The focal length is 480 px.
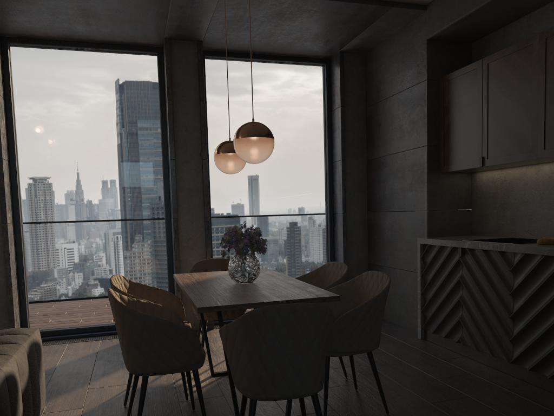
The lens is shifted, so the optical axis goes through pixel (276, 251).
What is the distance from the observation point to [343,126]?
5412mm

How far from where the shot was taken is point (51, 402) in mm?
3209

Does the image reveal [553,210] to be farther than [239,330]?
Yes

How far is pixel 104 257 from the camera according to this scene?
5054 millimetres

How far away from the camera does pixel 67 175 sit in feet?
16.1

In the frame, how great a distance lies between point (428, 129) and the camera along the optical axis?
4.41 m

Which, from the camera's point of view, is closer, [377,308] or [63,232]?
[377,308]

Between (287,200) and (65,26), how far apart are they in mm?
2818

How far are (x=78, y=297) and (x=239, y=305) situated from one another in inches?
126

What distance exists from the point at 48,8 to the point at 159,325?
3213 mm

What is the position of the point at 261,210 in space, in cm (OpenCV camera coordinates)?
(-18, -48, 551)

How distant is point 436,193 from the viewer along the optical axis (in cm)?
448

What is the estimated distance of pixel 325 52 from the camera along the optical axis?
5.39 metres

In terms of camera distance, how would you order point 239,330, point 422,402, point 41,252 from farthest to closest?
point 41,252 → point 422,402 → point 239,330

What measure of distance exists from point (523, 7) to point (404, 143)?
1.49 meters

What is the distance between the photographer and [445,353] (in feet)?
13.3

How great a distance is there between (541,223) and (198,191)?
321cm

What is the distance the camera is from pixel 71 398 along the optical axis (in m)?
3.28

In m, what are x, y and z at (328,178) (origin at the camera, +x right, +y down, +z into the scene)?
(0.61, -0.87, 5.68)

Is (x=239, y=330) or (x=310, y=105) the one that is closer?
(x=239, y=330)

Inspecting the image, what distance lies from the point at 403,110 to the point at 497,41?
982 mm

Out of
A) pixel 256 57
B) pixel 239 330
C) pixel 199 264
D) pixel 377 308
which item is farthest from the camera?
pixel 256 57

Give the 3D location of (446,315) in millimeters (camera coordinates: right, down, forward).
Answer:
(1455, 545, 4098)
